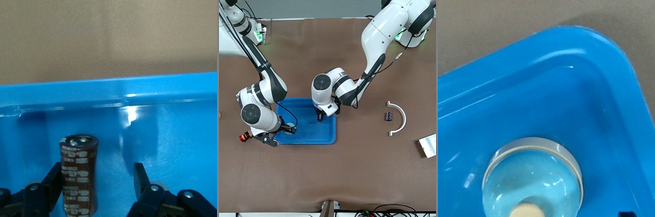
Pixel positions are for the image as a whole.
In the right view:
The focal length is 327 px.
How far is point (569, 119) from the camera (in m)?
0.204
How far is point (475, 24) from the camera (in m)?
0.196
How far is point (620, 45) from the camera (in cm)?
19.5
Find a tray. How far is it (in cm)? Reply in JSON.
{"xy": [609, 58], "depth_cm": 16.5}
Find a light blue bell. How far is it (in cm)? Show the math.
Position in the image: (531, 195)
Endpoints: (482, 191), (582, 191)
Apparent span = 582 - 482 = 100 px
True span ≈ 5.9 cm
Distance from the camera = focal length * true span / apparent span = 327 * 5.9 / 100 = 19.3 cm
